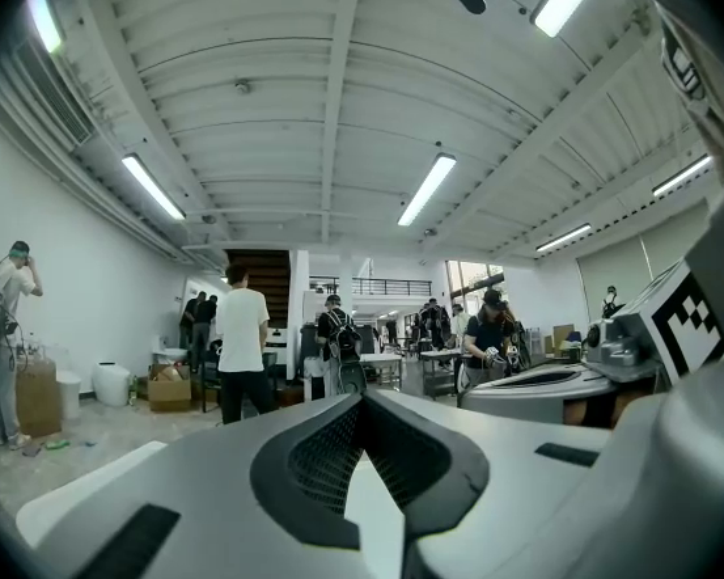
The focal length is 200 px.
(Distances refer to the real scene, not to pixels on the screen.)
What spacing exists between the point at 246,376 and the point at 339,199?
2293 mm

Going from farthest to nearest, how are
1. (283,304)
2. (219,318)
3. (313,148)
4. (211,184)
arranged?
(283,304)
(211,184)
(313,148)
(219,318)

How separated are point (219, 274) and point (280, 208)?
306.2 centimetres

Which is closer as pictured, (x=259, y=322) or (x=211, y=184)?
(x=259, y=322)

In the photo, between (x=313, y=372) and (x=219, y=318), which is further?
(x=313, y=372)

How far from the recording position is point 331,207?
2.685 m

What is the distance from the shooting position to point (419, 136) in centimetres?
155.7

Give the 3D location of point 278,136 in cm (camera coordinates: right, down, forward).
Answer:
(-79.2, -143.9, 151.9)

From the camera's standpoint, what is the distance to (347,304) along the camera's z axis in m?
3.164

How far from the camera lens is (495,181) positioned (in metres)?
1.864

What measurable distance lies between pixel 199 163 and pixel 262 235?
156.9 centimetres

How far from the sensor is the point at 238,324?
135.5cm

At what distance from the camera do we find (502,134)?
1.369 m

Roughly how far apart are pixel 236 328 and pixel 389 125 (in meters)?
2.123

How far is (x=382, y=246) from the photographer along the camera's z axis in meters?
3.548

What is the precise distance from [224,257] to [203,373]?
228.5 cm

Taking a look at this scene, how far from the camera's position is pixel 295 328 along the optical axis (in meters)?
3.409

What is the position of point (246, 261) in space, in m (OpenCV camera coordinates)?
(-2.263, -0.557, 3.565)

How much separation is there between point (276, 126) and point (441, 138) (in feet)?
5.012

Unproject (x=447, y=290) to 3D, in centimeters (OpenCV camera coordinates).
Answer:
(220.0, 1.4, 486.4)

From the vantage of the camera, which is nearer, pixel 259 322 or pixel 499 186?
pixel 259 322

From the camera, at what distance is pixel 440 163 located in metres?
1.511

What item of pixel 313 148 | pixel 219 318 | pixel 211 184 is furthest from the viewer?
pixel 211 184
